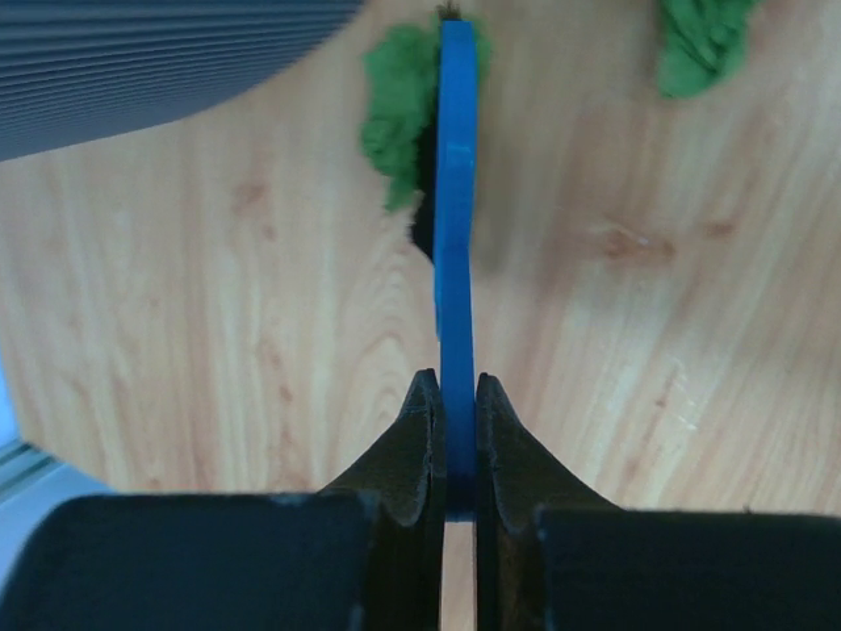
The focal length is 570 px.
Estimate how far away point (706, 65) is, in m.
0.17
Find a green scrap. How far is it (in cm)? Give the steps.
Position in the image: (703, 29)
Opposite edges: (662, 49), (747, 49)
Span in the image = 747 − 662 = 85 px
Physical span ≈ 2.5 cm
Distance = focal length × physical span / span in the image = 570 × 2.5 / 85 = 16.8 cm
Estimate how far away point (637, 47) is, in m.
0.19
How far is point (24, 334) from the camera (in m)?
0.41
